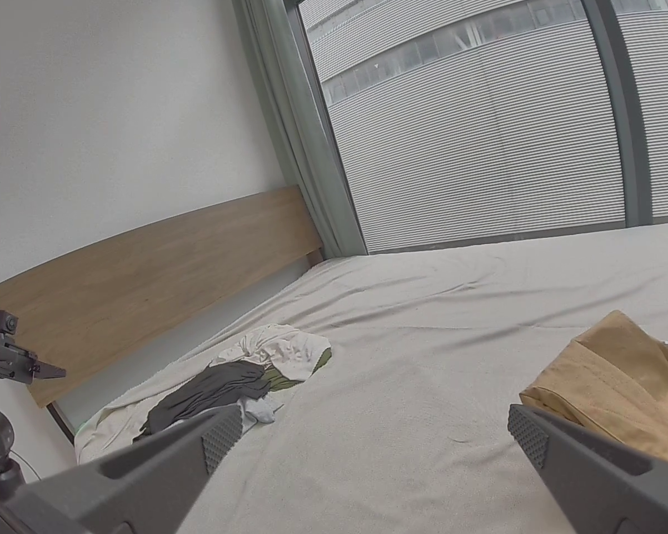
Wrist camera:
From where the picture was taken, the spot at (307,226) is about 164.6 cm away.
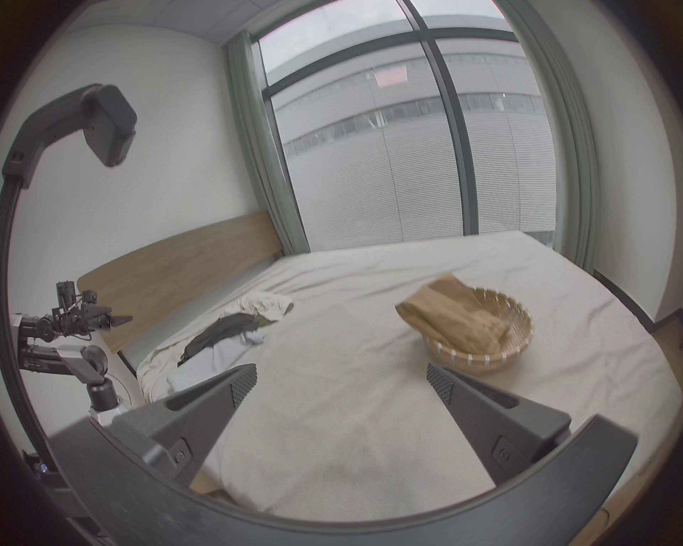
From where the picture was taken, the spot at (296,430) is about 29.5 cm away.
